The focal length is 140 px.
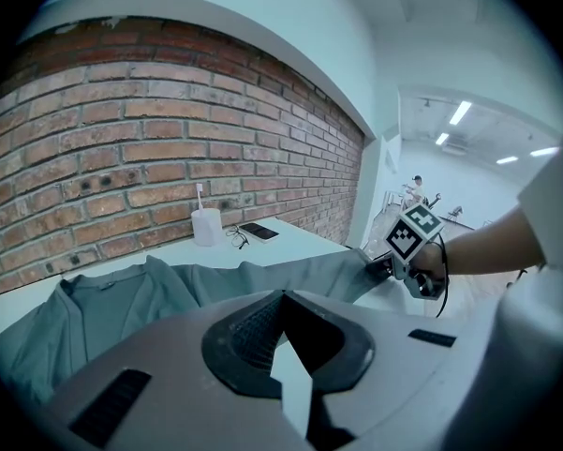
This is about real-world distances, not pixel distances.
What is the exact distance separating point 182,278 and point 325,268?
320 millimetres

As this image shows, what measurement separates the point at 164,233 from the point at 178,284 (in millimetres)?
223

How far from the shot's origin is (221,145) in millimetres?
395

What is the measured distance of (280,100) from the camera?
474 millimetres

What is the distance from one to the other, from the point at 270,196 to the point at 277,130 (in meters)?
0.284

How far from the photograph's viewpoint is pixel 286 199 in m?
0.685

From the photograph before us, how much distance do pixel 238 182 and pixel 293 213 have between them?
0.370 m

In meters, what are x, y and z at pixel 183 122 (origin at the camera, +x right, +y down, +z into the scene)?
(-0.275, -0.287, 0.292)

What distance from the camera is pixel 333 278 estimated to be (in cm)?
29.9

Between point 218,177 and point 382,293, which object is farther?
point 218,177

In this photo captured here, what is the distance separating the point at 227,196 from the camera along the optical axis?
0.467 metres

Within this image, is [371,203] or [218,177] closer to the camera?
[218,177]

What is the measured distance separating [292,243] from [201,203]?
1.040 ft

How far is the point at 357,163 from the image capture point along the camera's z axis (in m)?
1.282

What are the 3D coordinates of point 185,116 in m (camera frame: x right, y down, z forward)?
(-0.268, -0.304, 0.289)

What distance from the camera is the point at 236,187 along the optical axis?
48.2 cm

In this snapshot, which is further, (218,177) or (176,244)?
(218,177)

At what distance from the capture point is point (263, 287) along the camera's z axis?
263 mm

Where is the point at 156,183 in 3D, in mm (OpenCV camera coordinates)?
(-339, -114, 301)

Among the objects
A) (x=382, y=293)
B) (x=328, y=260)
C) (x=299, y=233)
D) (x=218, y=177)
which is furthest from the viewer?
(x=299, y=233)

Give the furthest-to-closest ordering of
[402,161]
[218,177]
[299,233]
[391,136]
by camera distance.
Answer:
1. [402,161]
2. [391,136]
3. [299,233]
4. [218,177]

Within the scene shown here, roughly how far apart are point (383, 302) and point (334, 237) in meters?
1.187

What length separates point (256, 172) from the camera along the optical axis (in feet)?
1.712
